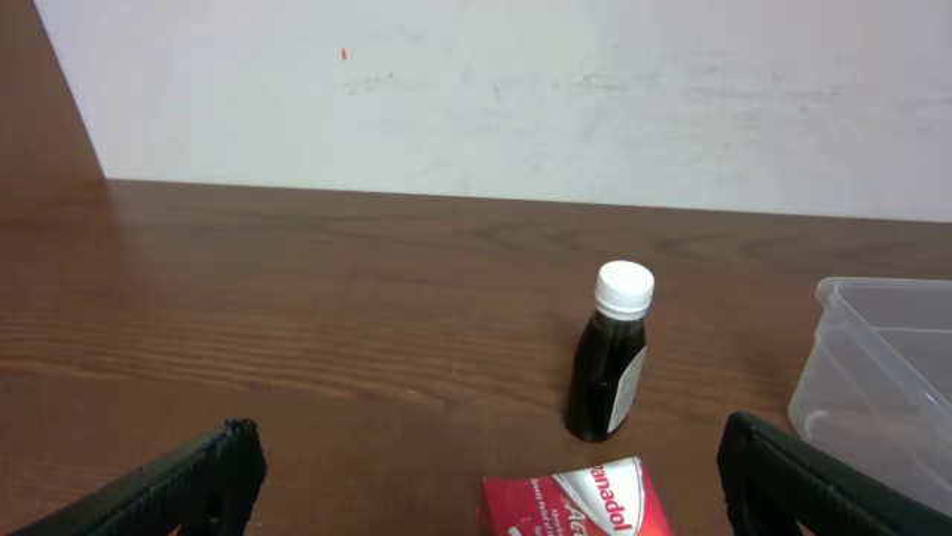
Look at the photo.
From the fingertips, how far forward (along the gripper axis) is the white cap? Tell me briefly. -> Around 0.152 metres forward.
Hey, is the hand aimed at the white cap to within about 0.043 metres? -> No
how far r the fingers from the red box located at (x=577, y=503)
Tell me briefly. -> It measures 0.161 metres.
